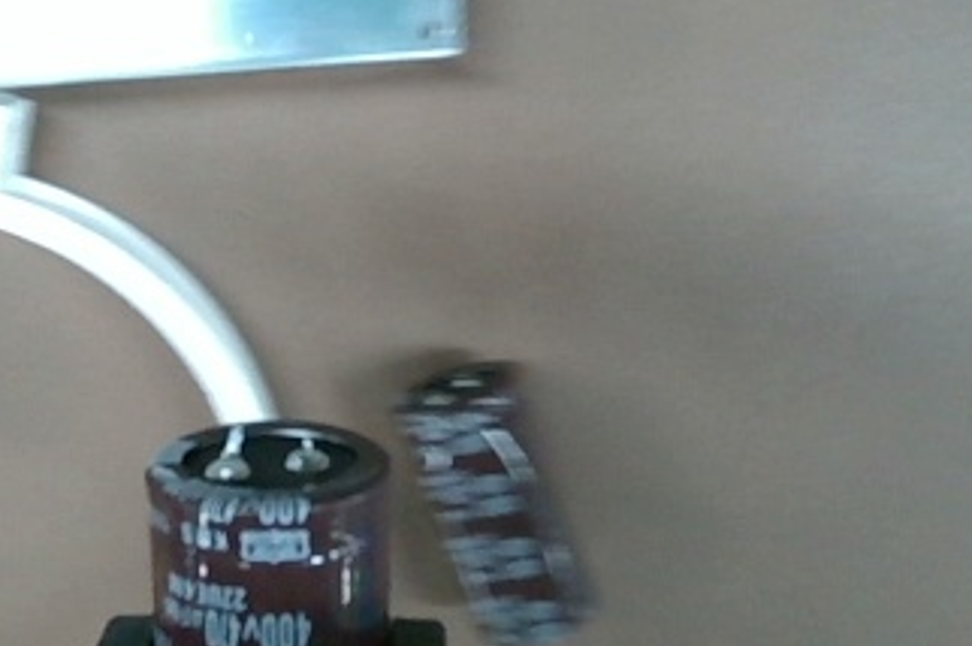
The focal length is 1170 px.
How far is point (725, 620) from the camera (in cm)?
30.0
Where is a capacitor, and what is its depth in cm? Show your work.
Pixel: (267, 629)
Edge pixels: (155, 633), (387, 633)
Apparent size = 387 − 155 = 232 px
Physical size ≈ 2.8 cm
Distance from the camera = focal length × physical size ÷ apparent size = 1170 × 2.8 ÷ 232 = 14.1 cm
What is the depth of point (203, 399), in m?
0.284
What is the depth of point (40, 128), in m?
0.271
